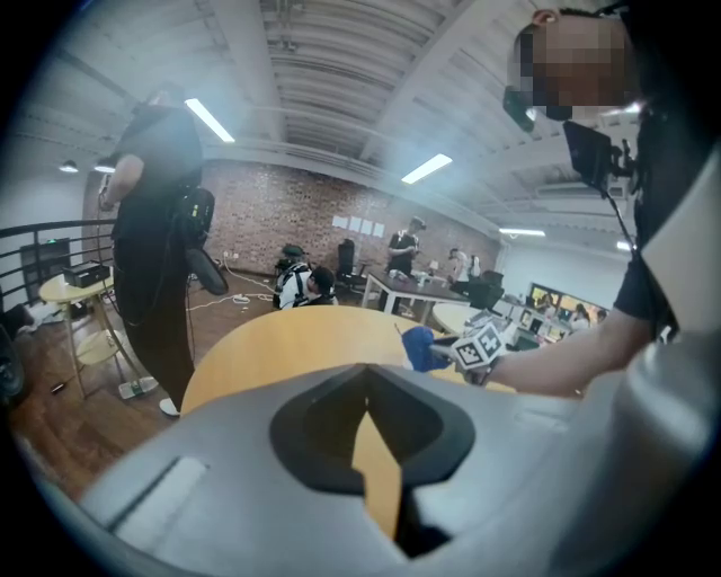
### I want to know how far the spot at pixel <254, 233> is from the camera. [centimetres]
Its depth is about 293.7 cm.

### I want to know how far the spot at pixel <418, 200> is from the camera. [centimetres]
Its depth is about 346.1 cm.

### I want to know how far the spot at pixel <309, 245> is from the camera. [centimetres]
Its depth is about 323.6 cm.

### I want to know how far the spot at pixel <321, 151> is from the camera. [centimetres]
Its depth is about 238.7 cm.

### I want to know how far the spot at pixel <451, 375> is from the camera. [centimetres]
Its depth is about 49.8 cm.

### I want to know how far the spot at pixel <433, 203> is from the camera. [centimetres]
Its depth is about 354.3 cm.

